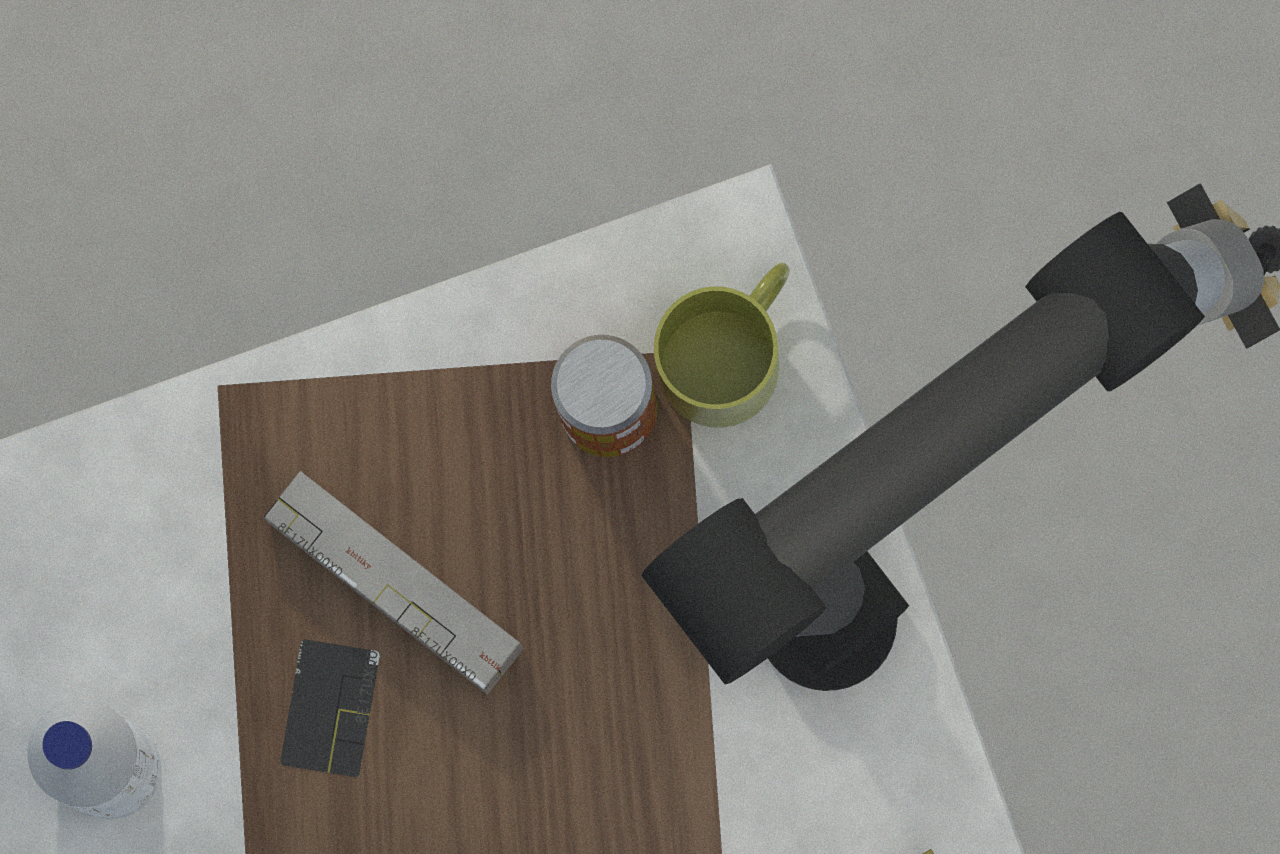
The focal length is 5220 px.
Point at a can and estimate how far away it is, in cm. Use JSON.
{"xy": [604, 395], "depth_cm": 341.1}
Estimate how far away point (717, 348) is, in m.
3.532
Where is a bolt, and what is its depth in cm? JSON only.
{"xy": [1267, 247], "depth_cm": 329.4}
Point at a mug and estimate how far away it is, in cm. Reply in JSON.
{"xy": [720, 352], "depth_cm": 353.1}
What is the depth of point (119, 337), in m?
4.332
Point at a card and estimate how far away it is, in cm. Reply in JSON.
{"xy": [330, 708], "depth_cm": 351.0}
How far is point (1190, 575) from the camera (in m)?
4.274
